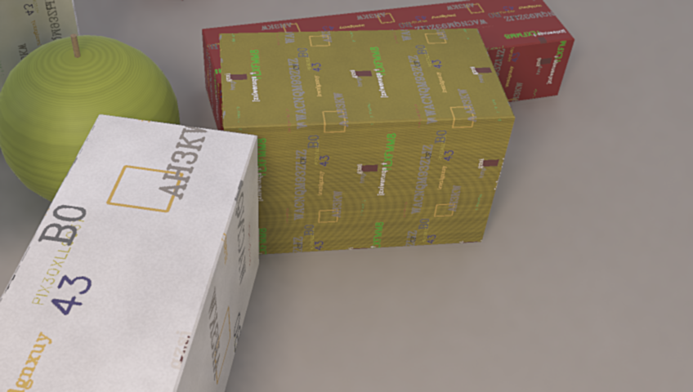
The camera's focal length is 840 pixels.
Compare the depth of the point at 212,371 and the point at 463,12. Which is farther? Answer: The point at 463,12
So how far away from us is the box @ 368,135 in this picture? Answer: About 330 millimetres
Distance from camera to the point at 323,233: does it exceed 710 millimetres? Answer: No
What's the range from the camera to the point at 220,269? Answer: About 278 millimetres
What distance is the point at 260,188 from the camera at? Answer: About 343 millimetres
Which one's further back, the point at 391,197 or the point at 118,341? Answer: The point at 391,197
